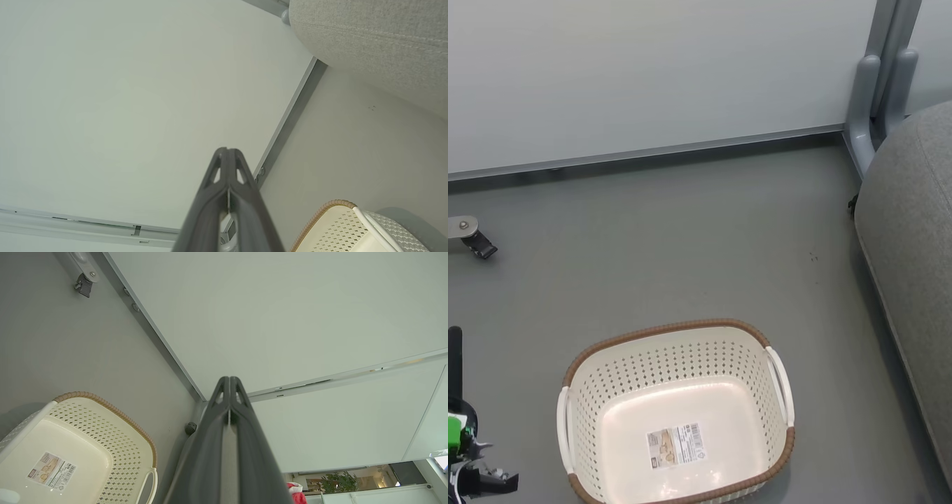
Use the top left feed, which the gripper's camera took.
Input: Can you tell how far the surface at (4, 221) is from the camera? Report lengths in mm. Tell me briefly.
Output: The camera is separated from the surface at (4, 221) by 766mm.
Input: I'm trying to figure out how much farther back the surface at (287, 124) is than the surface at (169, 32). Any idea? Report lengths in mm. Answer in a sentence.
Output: Taking the surface at (169, 32) as the reference, the surface at (287, 124) is farther away by 244mm.
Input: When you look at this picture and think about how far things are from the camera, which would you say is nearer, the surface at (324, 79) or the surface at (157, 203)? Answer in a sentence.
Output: Between the surface at (157, 203) and the surface at (324, 79), the nearer to the camera turns out to be the surface at (324, 79).
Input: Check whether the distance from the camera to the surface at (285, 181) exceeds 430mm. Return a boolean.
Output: true
